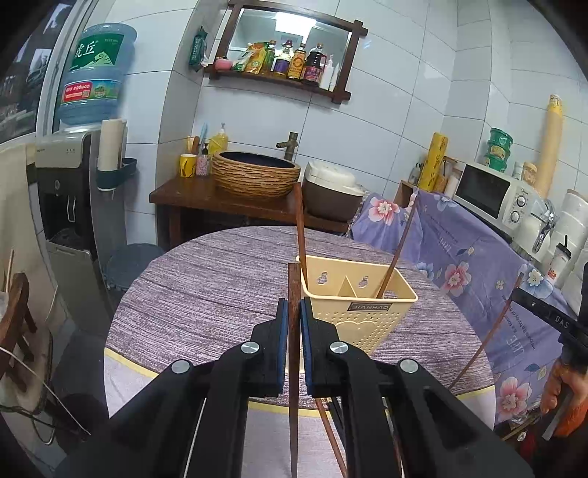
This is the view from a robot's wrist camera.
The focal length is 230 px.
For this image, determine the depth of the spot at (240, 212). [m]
0.792

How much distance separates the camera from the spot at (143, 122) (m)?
0.617

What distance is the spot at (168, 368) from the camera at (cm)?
6.2

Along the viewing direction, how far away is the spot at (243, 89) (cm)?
93.9

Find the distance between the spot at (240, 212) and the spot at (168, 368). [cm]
76.4

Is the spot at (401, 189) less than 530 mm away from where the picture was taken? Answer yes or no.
No.

